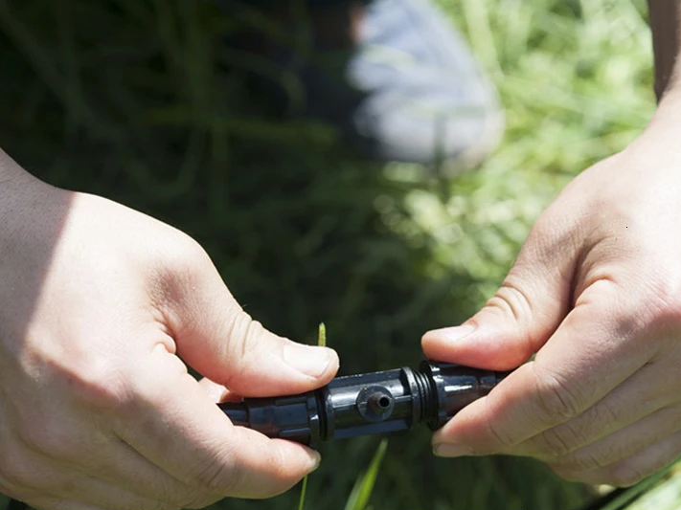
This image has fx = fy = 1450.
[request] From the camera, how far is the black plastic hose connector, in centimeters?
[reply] About 44.5 cm.
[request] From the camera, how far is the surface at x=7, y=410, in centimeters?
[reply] About 43.5 cm.
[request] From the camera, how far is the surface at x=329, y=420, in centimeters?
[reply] About 44.9 cm.
